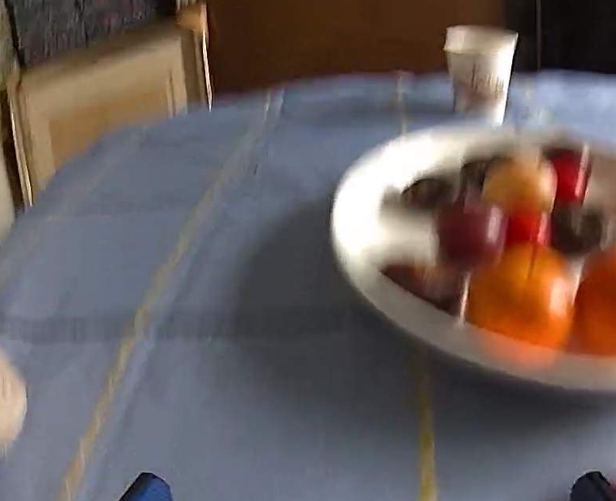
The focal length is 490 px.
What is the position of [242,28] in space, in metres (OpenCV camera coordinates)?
(-0.188, -0.608, 1.225)

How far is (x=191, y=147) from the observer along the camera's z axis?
1.688 feet

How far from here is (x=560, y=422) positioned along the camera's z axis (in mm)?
175

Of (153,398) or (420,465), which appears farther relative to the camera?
(153,398)

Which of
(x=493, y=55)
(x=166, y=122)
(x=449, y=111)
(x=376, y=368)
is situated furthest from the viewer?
(x=166, y=122)

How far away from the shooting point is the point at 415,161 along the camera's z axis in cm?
33.1

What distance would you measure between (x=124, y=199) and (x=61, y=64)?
116.8 cm

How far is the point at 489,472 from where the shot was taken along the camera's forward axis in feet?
0.537

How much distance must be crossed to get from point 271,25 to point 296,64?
0.431ft

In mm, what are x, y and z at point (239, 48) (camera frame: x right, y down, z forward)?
(-195, -555, 1246)

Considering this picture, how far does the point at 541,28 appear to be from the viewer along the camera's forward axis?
106.3 centimetres

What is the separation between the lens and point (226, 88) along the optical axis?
4.242ft

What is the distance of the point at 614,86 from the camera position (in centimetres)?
54.5

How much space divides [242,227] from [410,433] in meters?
0.206

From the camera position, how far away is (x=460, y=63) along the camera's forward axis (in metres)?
0.450

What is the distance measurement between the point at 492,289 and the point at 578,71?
1.219 m

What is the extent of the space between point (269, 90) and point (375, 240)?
43.88 inches

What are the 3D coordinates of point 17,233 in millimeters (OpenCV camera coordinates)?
(-275, -29, 405)

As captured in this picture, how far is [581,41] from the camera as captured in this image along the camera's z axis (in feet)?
3.451

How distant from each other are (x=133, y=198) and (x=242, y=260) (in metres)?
0.174

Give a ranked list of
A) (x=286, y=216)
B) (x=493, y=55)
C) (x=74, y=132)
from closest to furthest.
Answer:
(x=286, y=216), (x=493, y=55), (x=74, y=132)

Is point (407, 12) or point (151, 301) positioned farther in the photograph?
point (407, 12)

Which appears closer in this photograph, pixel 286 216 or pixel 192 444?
pixel 192 444
